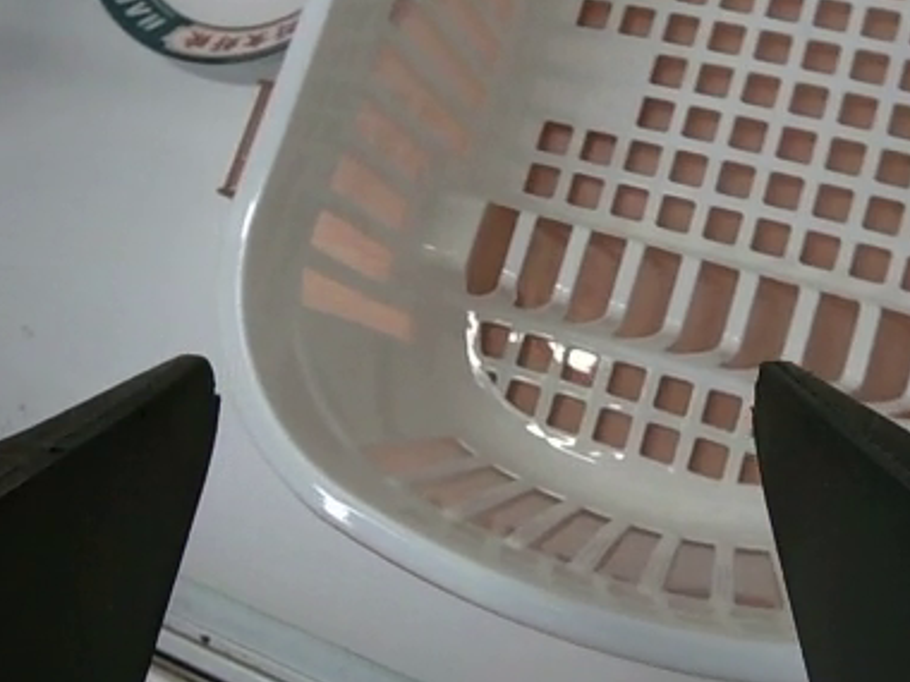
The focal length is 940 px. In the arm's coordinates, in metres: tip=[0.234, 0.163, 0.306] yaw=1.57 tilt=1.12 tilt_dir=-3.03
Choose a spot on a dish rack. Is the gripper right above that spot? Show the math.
Dish rack: pixel (813, 32)
Going straight down, the gripper lands at: (660, 444)
Error right in the image ≈ 0.077 m
Error up in the image ≈ 0.184 m
Image right, in the arm's axes = (cos(yaw), sin(yaw)) = (cos(1.57), sin(1.57)) = (0.001, 1.000)
Image up, in the arm's axes = (-sin(yaw), cos(yaw)) = (-1.000, 0.001)
Move = error right * image right + error up * image up = 0.077 * (0.001, 1.000) + 0.184 * (-1.000, 0.001) = (-0.184, 0.077) m
New position = tip + move = (0.234, 0.163) + (-0.184, 0.077) = (0.050, 0.240) m
Length of the move = sqrt((-0.184)^2 + 0.077^2) = 0.199 m
Lined up (within 0.02 m)? 0.199 >= 0.02, so no
